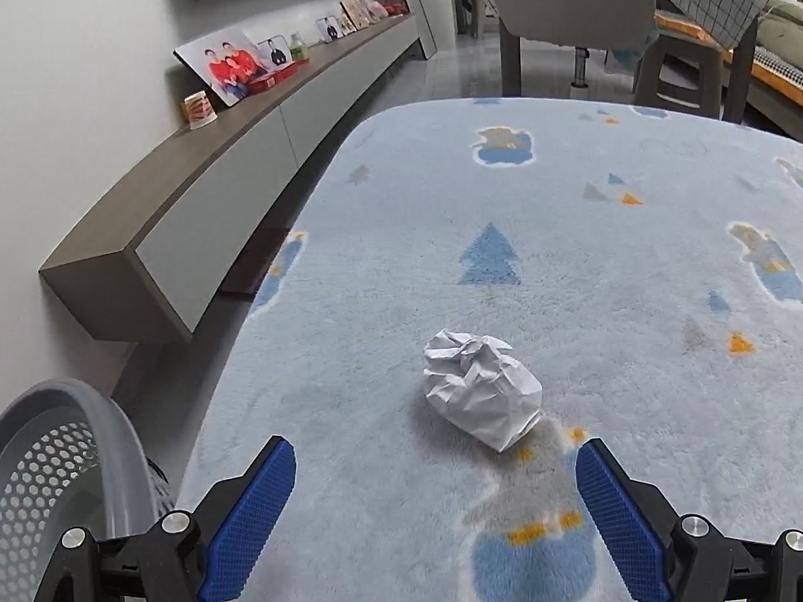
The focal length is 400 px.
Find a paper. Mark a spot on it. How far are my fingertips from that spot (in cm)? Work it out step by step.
Where the fingertips would meet: at (436, 439), depth: about 13.1 cm
Paper: at (477, 387), depth: about 14.7 cm
Forward = object depth - fingertip depth = 14.7 - 13.1 = 1.6 cm
Right of the fingertips: about 1.5 cm
Down from the fingertips: about -1.5 cm
Total distance = sqrt(forward^2 + right^2 + down^2) = sqrt(1.6^2 + 1.5^2 + (-1.5)^2) = 2.7 cm
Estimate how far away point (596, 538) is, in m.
0.125
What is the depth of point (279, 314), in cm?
21.4
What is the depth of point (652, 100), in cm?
108.1
